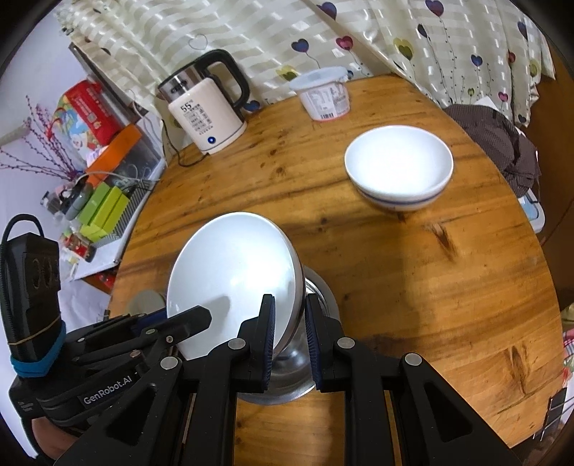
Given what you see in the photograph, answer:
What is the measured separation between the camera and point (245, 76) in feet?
1.47

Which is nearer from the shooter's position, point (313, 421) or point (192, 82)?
point (313, 421)

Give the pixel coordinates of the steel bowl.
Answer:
[309, 373]

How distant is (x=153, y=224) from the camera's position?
17.89 inches

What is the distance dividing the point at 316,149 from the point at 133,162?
0.70 metres

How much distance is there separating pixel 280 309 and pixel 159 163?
2.788 ft

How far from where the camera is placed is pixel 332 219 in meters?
0.25

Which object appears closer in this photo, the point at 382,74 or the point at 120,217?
the point at 382,74

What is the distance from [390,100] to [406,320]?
0.41 m

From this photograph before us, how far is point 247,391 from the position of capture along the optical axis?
0.214 feet

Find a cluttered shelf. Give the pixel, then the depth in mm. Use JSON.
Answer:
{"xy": [100, 186], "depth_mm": 503}

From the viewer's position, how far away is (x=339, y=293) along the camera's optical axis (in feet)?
0.67

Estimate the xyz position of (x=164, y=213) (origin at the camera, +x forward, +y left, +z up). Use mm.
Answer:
(453, 282, 70)

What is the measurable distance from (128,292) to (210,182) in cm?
29.3

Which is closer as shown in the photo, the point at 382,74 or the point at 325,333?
the point at 325,333

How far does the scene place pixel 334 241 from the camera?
23.6 centimetres

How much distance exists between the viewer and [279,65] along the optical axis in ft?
1.56

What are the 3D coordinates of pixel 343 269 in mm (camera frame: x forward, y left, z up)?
(215, -57, -26)

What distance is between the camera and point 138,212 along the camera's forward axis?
595mm
